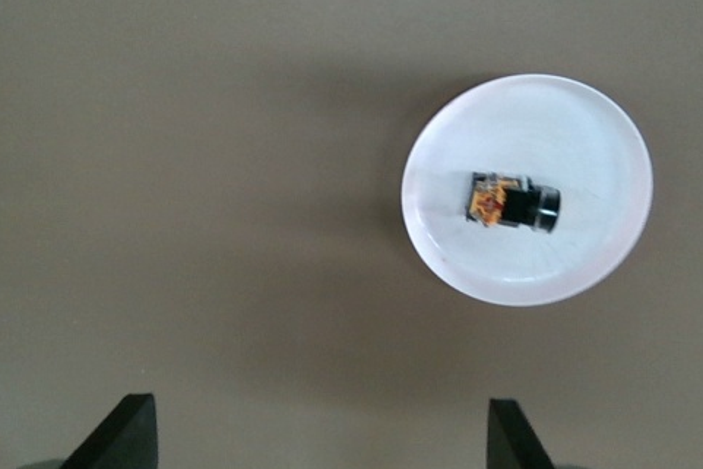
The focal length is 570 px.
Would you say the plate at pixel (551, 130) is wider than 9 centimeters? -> Yep.
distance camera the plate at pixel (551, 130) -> 42.2 centimeters.
